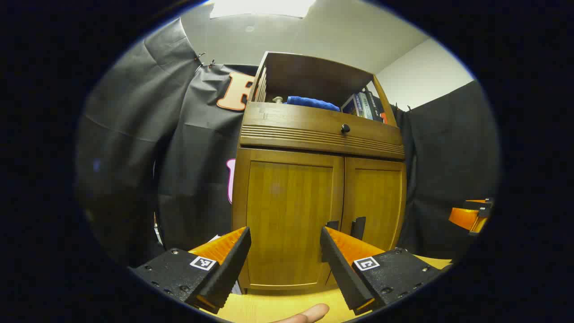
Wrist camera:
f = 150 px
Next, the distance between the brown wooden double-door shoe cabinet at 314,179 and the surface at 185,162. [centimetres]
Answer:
52.8
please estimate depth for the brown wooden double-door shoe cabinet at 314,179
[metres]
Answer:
0.344
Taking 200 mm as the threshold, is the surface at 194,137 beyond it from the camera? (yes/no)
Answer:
Yes
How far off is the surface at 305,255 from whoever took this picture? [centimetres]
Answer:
30.0
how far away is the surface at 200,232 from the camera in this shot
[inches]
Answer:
20.6
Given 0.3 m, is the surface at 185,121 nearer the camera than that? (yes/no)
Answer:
No
